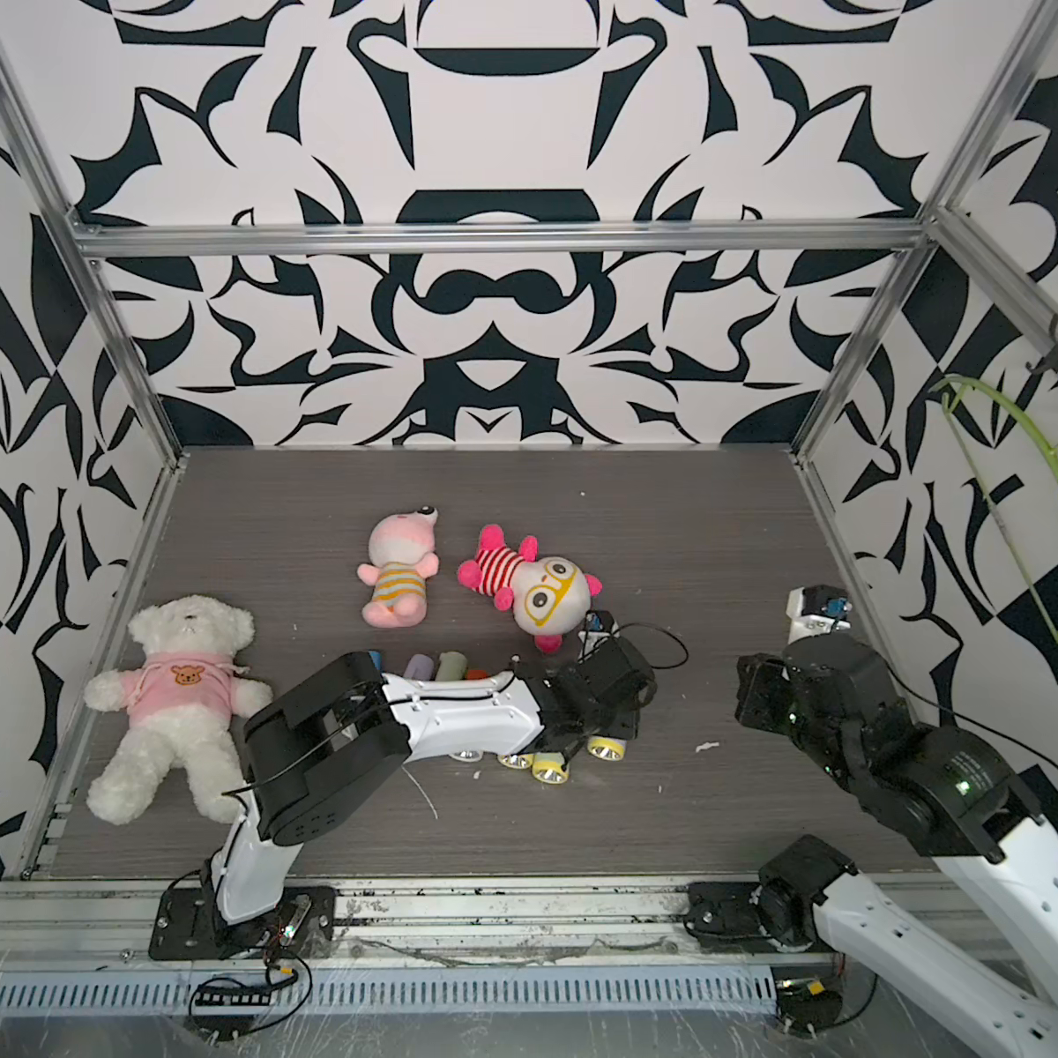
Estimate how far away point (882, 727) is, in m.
0.504
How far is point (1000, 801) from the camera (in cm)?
45.6
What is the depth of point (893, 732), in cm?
50.7
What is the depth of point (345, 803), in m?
0.479
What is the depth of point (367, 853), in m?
0.809
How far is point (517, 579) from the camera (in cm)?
97.9
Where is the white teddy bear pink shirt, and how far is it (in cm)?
(182, 702), 83.9 cm
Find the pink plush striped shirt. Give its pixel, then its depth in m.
(402, 545), 1.006 m
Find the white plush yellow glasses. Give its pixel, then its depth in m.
(547, 597), 0.943 m
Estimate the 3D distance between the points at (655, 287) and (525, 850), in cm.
81.9
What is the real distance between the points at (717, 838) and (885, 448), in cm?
66.1
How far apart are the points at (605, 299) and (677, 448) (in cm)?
36.2
